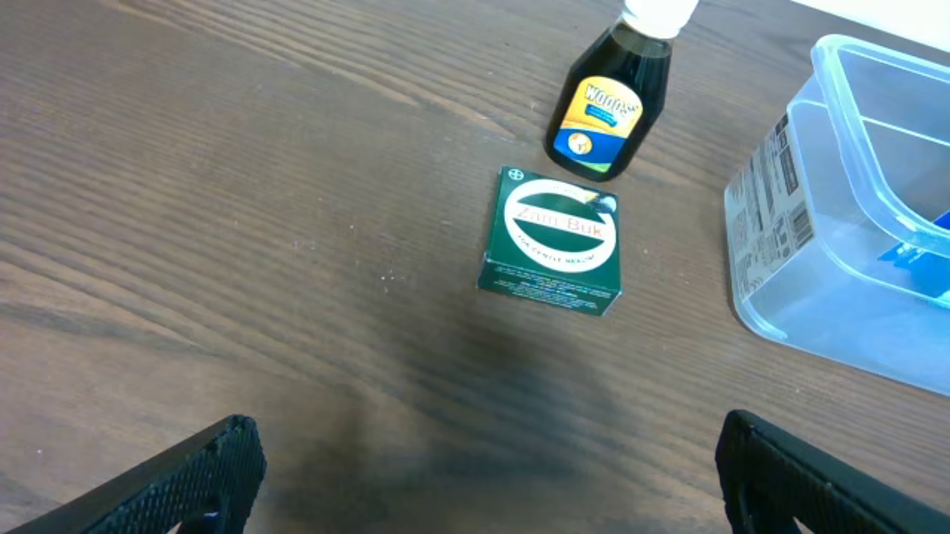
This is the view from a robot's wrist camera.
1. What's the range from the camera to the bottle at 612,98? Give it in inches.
9.7 inches.
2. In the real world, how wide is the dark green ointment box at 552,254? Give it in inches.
2.5 inches.
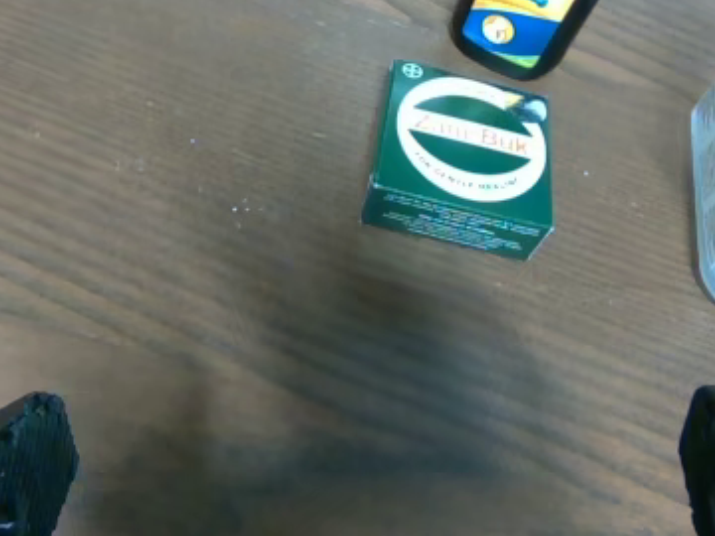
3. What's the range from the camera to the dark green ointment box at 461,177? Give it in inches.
8.8 inches.
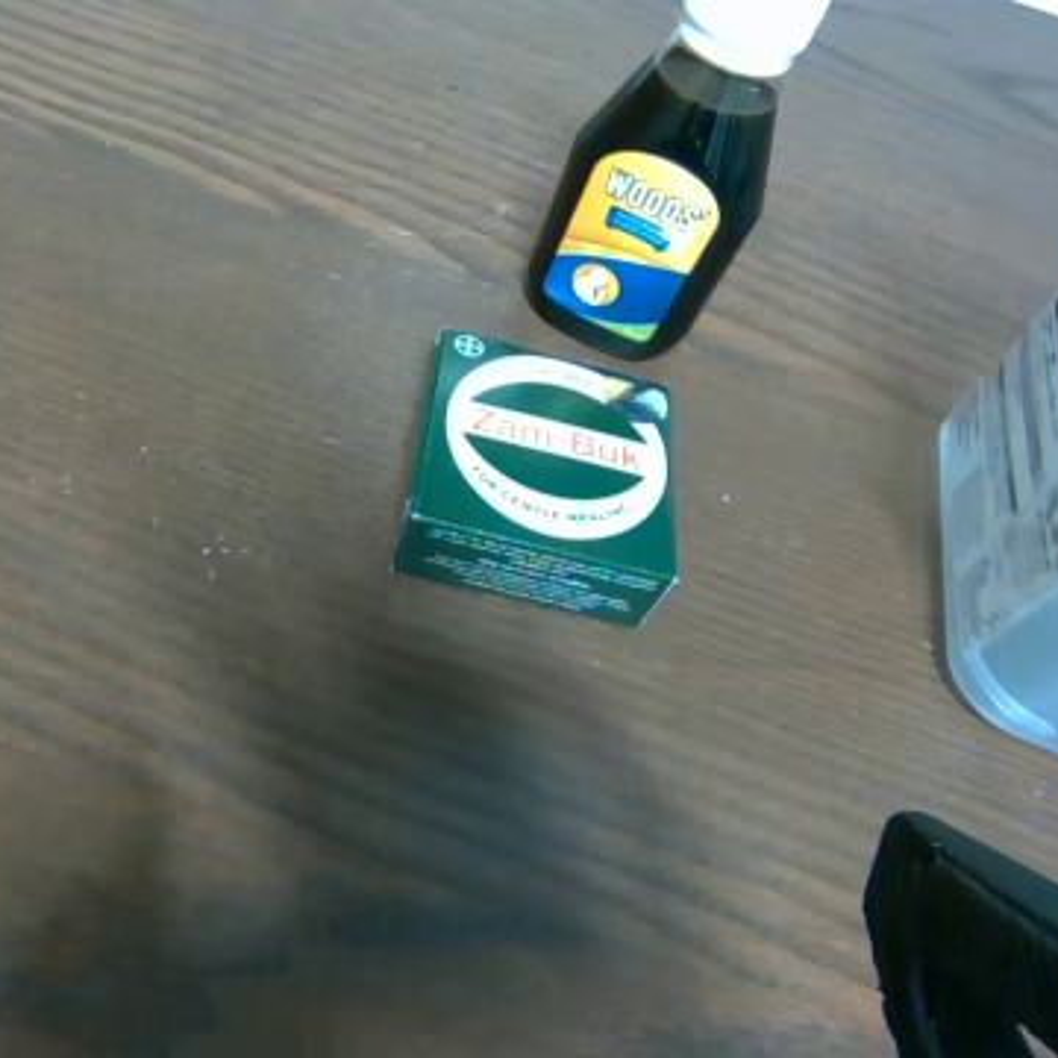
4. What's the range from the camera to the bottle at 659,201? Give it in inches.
9.8 inches.
